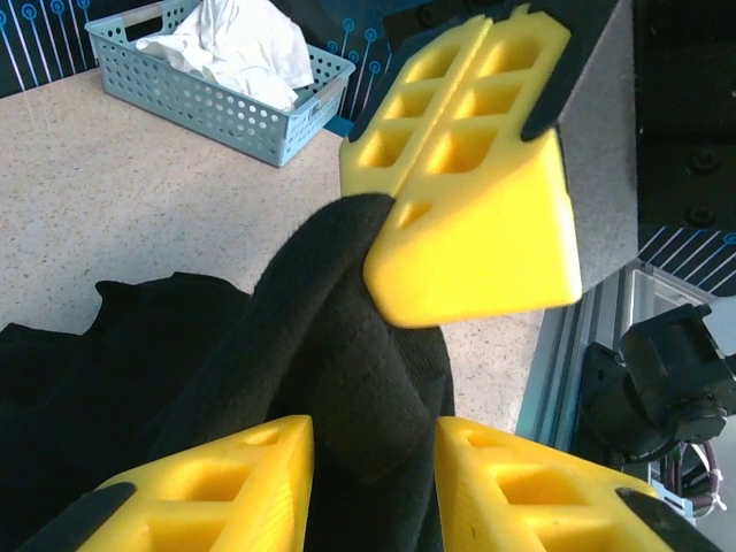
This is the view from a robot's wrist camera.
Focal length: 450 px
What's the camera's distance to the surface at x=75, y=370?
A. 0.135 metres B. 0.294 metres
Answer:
B
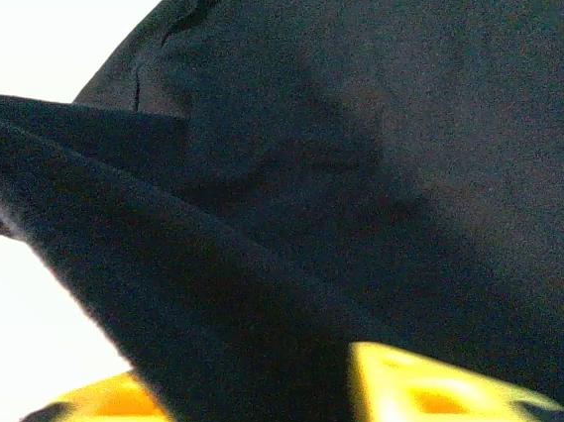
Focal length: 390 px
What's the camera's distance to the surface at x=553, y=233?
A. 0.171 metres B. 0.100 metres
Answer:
A
